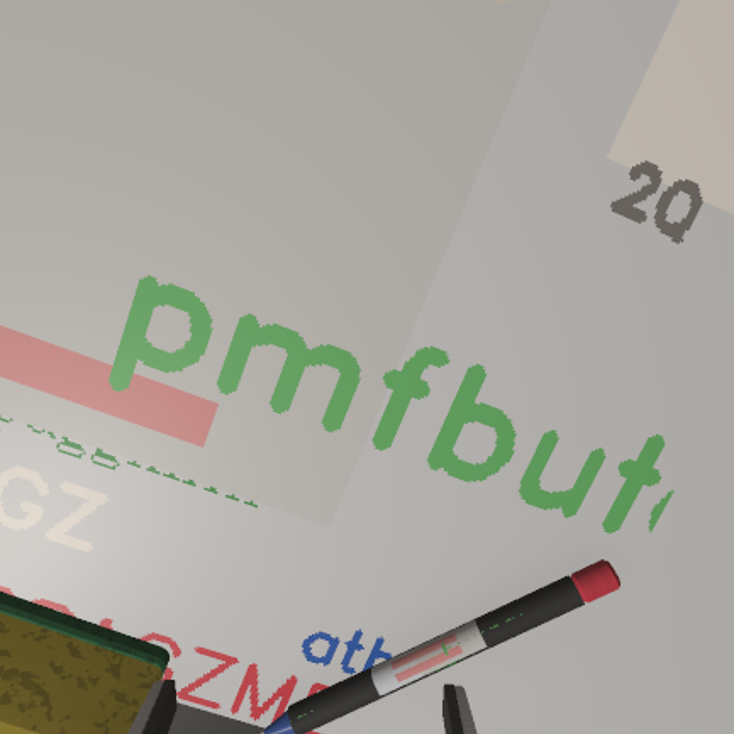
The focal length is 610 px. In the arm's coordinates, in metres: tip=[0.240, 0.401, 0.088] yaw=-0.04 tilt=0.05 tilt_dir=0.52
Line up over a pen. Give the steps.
Pen: at (446, 650)
Spot straight below the gripper: (313, 626)
Error right in the picture ≈ 0.035 m
Error up in the picture ≈ -0.002 m
Picture right, in the arm's axes = (cos(yaw), sin(yaw)) = (cos(-0.04), sin(-0.04)) = (0.999, -0.040)
Picture up, in the arm's axes = (-sin(yaw), cos(yaw)) = (0.040, 0.999)
Move = error right · picture right + error up · picture up = 0.035 · (0.999, -0.040) + (-0.002) · (0.040, 0.999) = (0.035, -0.003) m
Target = tip + move = (0.240, 0.401) + (0.035, -0.003) = (0.275, 0.398) m
Distance to move = √(0.035² + (-0.003)²) = 0.035 m
Lined up before moving (within 0.02 m)? 0.035 ≥ 0.02, so no
